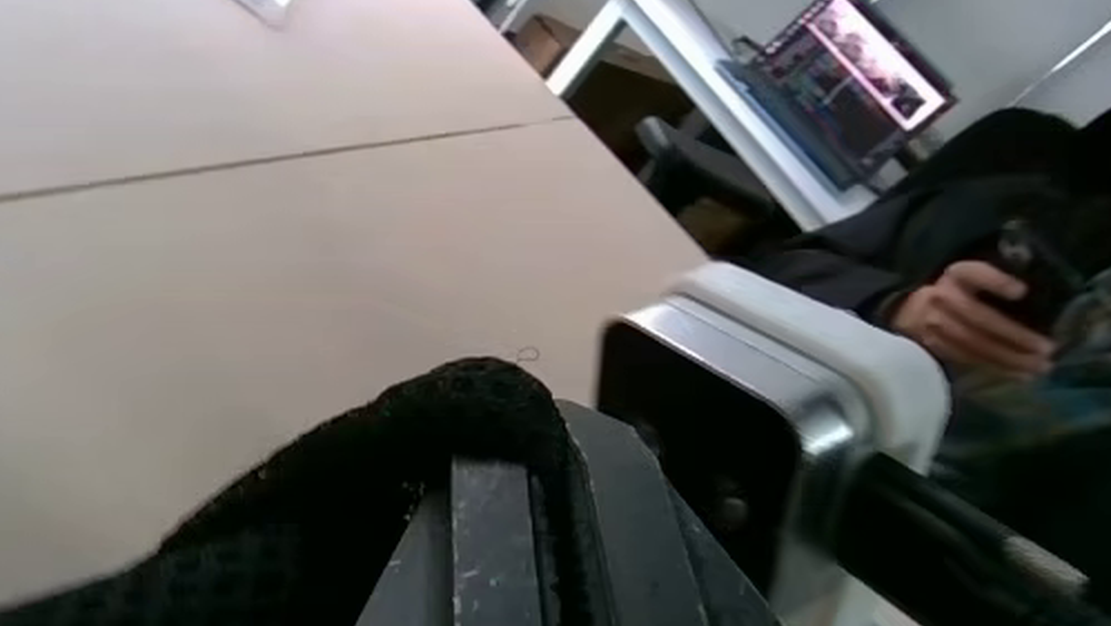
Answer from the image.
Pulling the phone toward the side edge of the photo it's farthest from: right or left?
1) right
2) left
2
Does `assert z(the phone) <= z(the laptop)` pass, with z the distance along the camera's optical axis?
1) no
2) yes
2
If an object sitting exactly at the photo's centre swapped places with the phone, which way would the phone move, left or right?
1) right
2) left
2
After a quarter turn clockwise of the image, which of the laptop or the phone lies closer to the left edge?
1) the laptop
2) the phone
2
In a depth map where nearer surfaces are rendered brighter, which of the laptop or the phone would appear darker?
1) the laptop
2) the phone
1
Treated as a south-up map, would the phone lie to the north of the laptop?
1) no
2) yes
2
